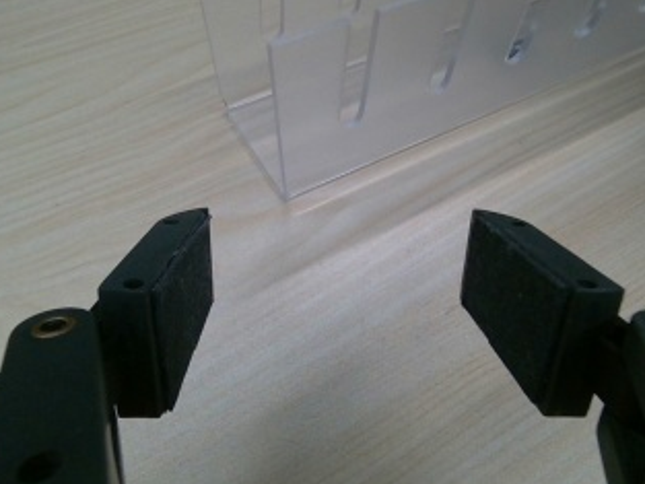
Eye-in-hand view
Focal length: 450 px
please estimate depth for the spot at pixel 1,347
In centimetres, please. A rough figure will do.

about 14 centimetres

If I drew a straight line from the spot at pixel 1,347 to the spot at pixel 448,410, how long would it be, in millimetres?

about 146 millimetres

